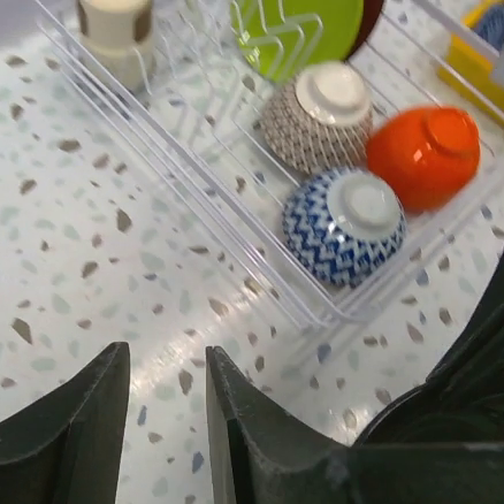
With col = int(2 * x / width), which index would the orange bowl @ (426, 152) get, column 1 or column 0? column 1
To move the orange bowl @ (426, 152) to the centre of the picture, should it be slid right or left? left
